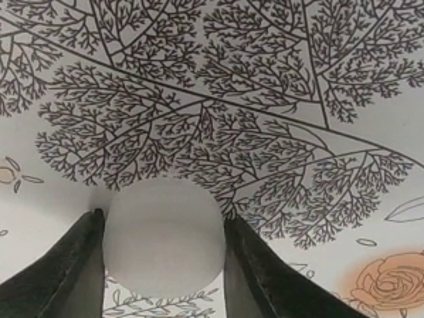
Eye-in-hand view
(1) When you look at this picture and think about how far things are from the camera, which would you say is nearer, the pale cap at (162, 229) or the spot at (77, 2)?
Solution: spot at (77, 2)
(2) Need to know the nearer one: the spot at (87, 279) or the spot at (77, 202).
Solution: spot at (87, 279)
(3) Depth of the spot at (415, 185) minus depth of the spot at (142, 77) (millimetres)?
Solution: 24
(4) The spot at (287, 253) is how far from the camera (millimetres)?
Solution: 159
(5) The pale cap at (162, 229) is how far from the spot at (77, 2) (millimetres)?
Solution: 55
(6) Report the point-to-point distance between the spot at (142, 77) and the spot at (87, 279). Give it in millimetres.
Solution: 45
(7) Can you estimate how far the spot at (287, 253) is from the spot at (367, 45) (millimetres)?
Solution: 65
(8) 200 millimetres: is the spot at (367, 45) farther than that from the camera? Yes or no?
Solution: No
